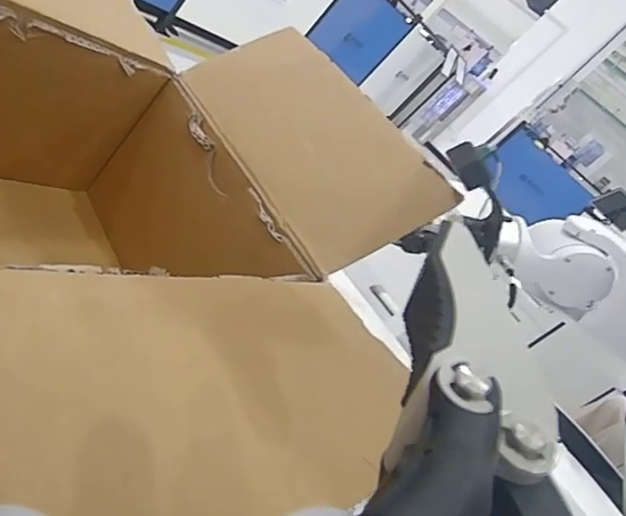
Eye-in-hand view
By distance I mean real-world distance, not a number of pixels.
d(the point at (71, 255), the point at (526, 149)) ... 628 cm
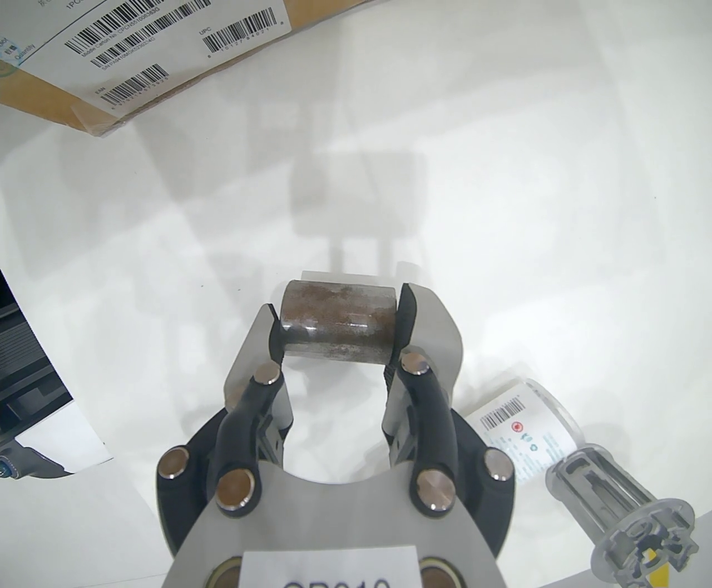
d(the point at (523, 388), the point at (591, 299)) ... 6 cm
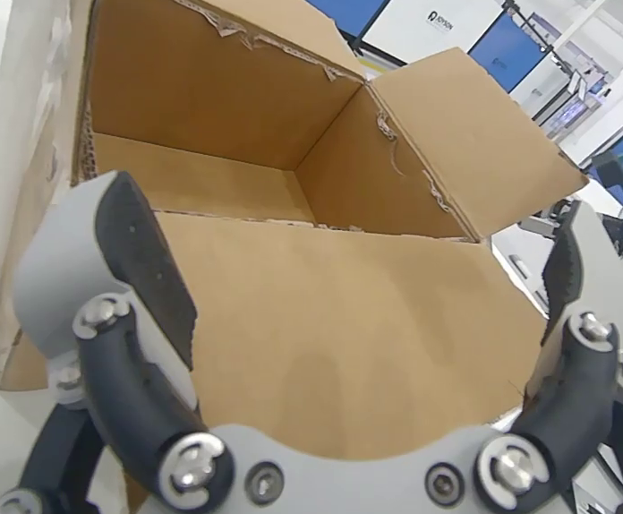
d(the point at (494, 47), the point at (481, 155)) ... 440 cm
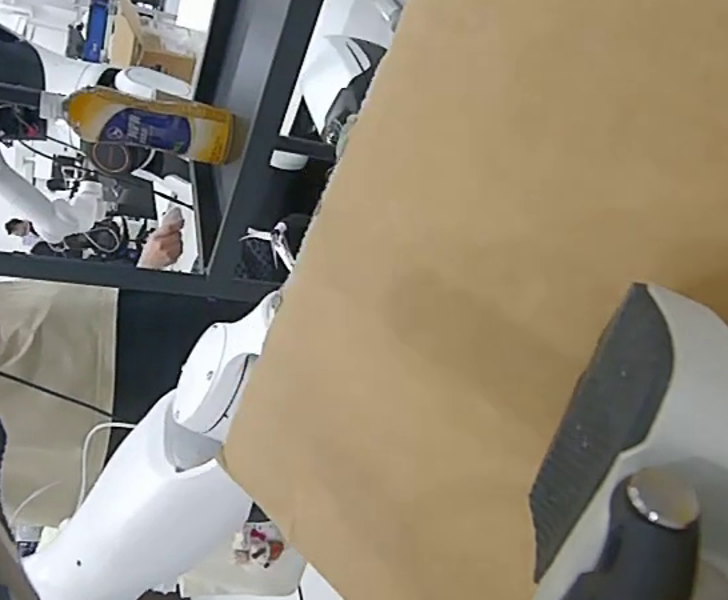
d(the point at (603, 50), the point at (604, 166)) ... 2 cm
